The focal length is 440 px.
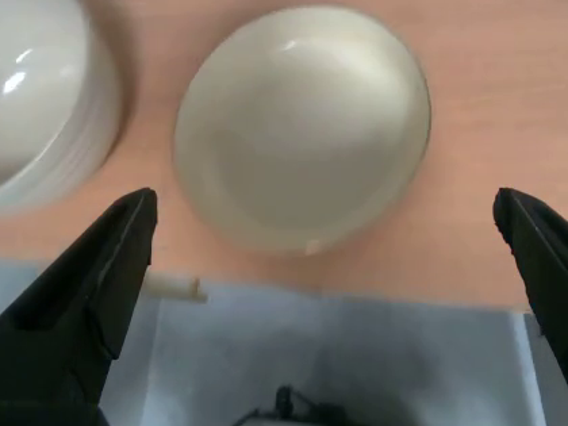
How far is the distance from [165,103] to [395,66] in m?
0.164

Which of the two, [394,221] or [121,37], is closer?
[394,221]

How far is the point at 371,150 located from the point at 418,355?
0.794 meters

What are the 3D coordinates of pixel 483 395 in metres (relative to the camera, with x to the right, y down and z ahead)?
(0.407, 0.372, 0.886)

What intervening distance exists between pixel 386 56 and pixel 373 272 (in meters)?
0.130

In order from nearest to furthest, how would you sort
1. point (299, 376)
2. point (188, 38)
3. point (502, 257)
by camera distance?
point (502, 257) → point (188, 38) → point (299, 376)

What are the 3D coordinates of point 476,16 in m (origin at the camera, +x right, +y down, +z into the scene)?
(0.122, -0.124, 0.274)

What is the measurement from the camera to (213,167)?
29.2 centimetres

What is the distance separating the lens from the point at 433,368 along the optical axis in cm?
92.5

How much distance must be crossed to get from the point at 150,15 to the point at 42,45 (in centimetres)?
8.4

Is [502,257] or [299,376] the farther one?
[299,376]

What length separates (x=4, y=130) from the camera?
33.4 centimetres

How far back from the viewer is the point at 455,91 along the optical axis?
0.261 meters

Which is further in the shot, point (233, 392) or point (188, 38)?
point (233, 392)

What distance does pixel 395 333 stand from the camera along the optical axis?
96.4cm

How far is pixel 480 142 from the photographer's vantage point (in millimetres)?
247

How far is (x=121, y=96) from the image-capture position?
13.14 inches

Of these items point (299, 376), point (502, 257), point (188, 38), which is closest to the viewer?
point (502, 257)

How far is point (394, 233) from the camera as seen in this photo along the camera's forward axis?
0.245m

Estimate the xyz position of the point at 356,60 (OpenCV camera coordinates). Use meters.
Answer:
(0.046, -0.096, 0.275)

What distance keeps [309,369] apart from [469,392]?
343 mm

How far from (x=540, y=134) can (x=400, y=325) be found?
0.787m

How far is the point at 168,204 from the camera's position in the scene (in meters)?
0.291
